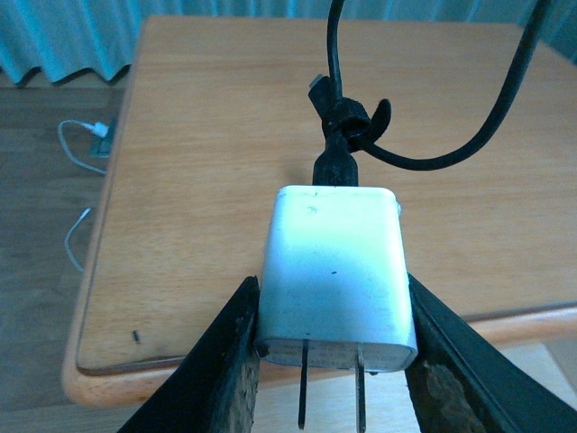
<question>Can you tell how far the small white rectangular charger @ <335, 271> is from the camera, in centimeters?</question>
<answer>Somewhere near 8.5 centimeters.</answer>
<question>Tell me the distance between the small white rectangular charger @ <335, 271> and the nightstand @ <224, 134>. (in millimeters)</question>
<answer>Looks like 213 millimeters.</answer>
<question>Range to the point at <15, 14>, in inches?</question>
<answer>It's 40.4 inches away.</answer>
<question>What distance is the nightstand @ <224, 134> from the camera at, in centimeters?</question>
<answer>27.5 centimeters, roughly.</answer>
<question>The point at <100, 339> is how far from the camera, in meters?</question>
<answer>It's 0.165 meters away.</answer>
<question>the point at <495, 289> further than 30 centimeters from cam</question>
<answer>No</answer>
